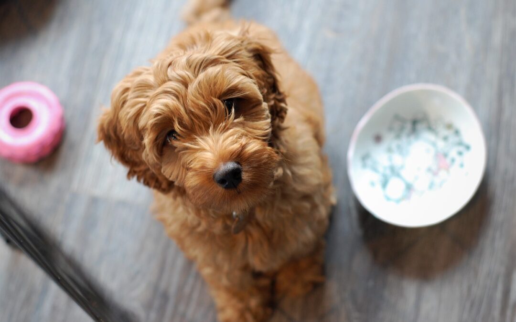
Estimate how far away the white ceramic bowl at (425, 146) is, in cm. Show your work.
Opposite edges: (417, 83), (416, 227)
Actual size: about 15.2 cm
Apparent size = sqrt((417 - 416)^2 + (227 - 83)^2) = 144 px
Focal length: about 900 px
Depth = focal length * actual size / apparent size = 900 * 15.2 / 144 = 95.0 cm
